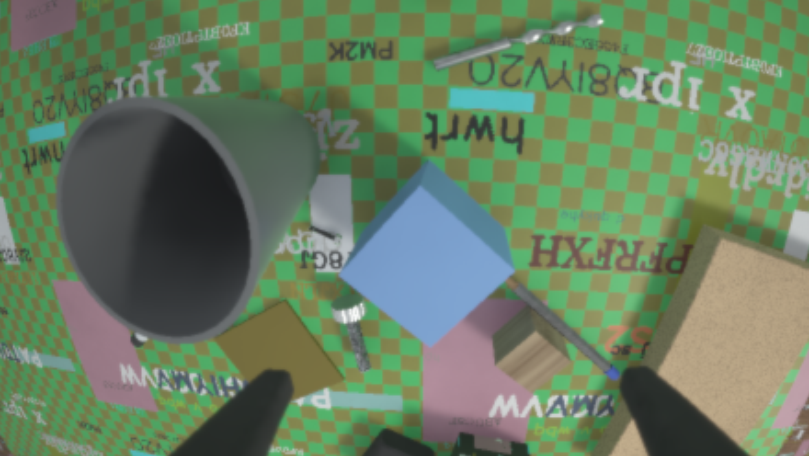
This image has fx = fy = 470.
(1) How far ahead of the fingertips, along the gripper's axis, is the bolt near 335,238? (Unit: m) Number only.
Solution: 0.149
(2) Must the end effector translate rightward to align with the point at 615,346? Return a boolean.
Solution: true
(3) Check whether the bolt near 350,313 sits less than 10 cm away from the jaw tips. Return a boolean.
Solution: false
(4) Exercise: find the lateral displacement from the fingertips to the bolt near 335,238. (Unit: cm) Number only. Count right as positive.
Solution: -6.3
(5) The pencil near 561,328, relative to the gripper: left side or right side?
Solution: right
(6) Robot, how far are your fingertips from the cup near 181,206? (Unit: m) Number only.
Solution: 0.170
